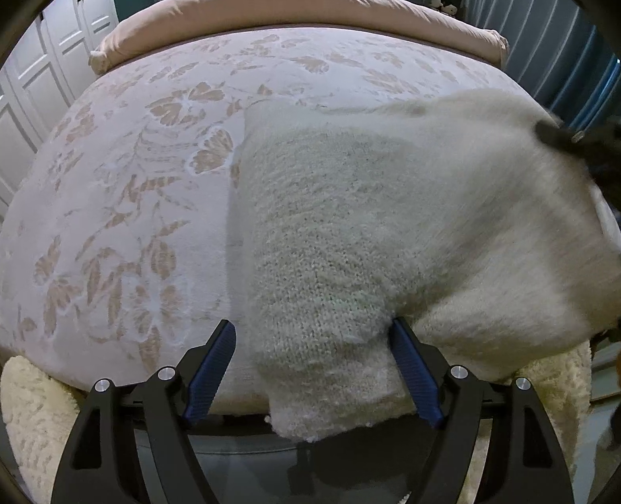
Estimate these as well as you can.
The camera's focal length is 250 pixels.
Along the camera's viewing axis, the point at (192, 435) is 16 centimetres out.
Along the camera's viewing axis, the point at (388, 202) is 12 centimetres out.
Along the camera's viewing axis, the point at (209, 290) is 17 centimetres out.
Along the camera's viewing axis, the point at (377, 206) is 12 centimetres out.
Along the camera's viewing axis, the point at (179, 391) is 6 centimetres out.
